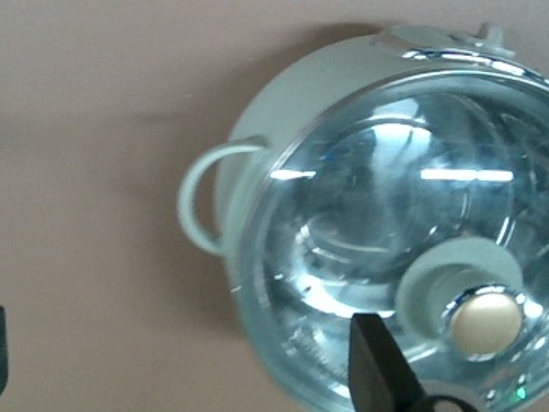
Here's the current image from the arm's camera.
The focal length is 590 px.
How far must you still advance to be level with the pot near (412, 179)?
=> 24.8cm
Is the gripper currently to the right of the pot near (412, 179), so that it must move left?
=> no
